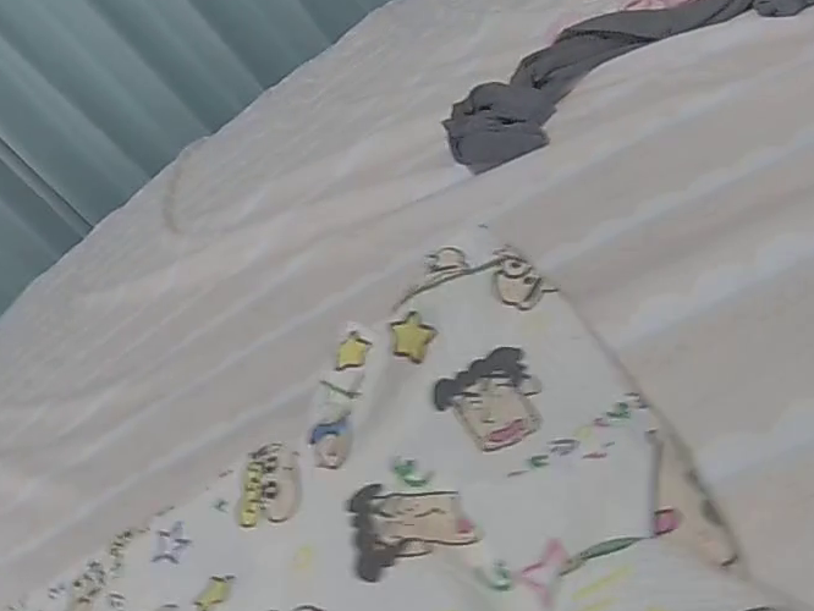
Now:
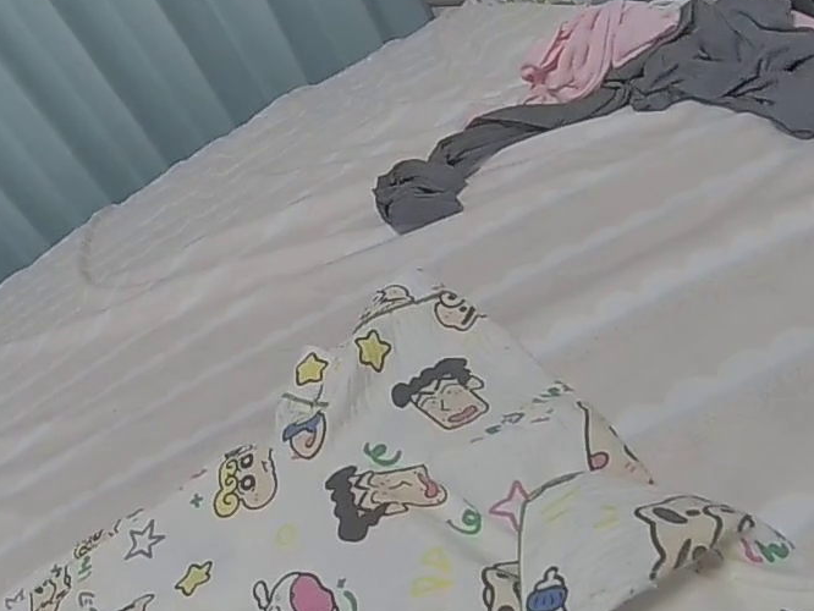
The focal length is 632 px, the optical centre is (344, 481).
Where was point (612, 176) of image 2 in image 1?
[730, 101]
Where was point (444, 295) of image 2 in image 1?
[506, 260]
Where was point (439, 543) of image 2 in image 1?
[456, 605]
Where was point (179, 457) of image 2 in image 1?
[217, 445]
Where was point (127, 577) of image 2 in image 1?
[153, 582]
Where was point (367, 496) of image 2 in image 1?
[387, 527]
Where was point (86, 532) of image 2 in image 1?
[123, 524]
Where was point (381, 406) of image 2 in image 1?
[418, 408]
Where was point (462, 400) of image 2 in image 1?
[510, 409]
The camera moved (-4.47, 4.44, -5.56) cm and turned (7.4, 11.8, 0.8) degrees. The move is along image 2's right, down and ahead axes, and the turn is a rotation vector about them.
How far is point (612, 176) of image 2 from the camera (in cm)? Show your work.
Match in image 1: (730, 101)
Lens distortion: too large to triangulate
Depth by eye ≈ 41.1 cm
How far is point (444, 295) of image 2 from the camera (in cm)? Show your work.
Match in image 1: (506, 260)
Lens distortion: too large to triangulate
Depth by eye ≈ 37.3 cm
